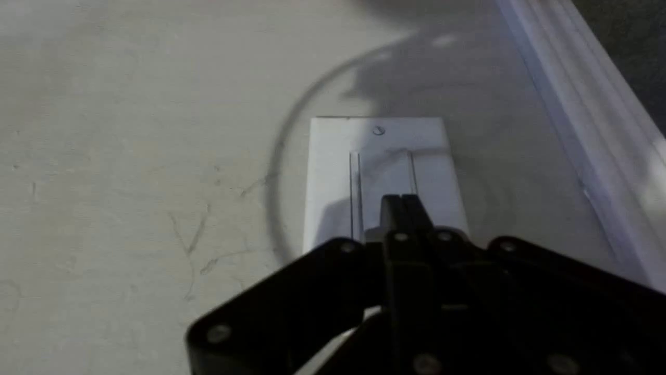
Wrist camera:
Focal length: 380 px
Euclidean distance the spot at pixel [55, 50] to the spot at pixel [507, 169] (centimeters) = 32.0
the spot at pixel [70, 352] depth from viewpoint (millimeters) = 157
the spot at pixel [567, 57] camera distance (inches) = 10.3
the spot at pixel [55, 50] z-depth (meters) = 0.280
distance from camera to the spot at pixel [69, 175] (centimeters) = 21.2
